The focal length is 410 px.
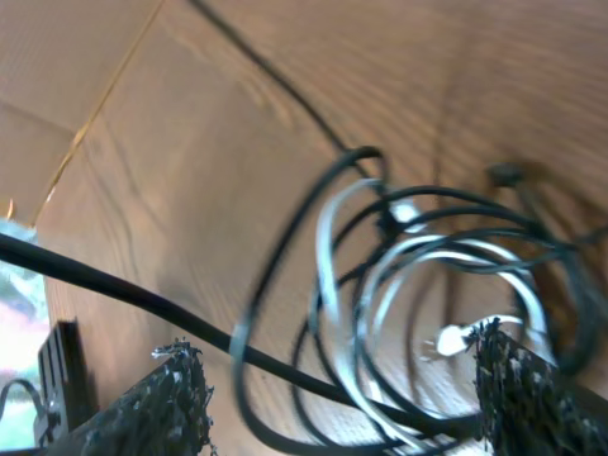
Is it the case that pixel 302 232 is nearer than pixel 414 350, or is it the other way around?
pixel 414 350

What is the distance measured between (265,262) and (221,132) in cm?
18.7

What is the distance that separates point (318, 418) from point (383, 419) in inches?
2.50

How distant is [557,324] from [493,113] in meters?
0.14

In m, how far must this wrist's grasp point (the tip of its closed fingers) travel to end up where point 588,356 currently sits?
0.16

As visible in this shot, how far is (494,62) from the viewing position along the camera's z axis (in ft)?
0.87

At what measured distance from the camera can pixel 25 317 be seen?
0.94m

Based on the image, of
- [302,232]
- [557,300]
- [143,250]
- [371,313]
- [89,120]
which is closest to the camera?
[557,300]

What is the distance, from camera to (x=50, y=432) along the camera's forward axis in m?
0.46

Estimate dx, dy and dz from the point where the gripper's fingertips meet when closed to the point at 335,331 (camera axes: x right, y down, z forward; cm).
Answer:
(1.7, 3.8, 19.3)

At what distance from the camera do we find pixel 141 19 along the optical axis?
2.388 ft

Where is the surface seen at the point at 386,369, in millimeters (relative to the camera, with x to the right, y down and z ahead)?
(52, 88, 253)

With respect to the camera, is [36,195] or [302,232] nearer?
[302,232]

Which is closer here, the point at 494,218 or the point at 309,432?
the point at 494,218

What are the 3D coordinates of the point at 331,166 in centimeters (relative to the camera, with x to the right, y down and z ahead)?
(2.3, -5.0, 33.6)

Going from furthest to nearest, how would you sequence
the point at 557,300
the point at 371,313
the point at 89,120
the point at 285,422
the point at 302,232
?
1. the point at 89,120
2. the point at 302,232
3. the point at 285,422
4. the point at 371,313
5. the point at 557,300

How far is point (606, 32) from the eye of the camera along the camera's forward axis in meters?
0.22

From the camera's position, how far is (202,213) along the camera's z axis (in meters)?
0.44

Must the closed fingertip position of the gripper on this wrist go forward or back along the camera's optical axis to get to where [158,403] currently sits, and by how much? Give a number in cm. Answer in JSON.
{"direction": "back", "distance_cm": 1.7}

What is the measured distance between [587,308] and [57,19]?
813mm

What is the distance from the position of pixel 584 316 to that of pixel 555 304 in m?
0.01

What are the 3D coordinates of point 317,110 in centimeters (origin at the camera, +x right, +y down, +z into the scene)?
(1.3, -10.5, 36.9)

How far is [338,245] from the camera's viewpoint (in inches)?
12.08

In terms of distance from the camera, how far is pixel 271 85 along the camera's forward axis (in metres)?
0.43

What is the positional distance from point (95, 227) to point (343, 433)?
51.0 centimetres

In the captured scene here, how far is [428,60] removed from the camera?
0.30 meters

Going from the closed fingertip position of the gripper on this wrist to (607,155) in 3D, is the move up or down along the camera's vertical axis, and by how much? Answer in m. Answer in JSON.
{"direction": "up", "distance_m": 0.073}
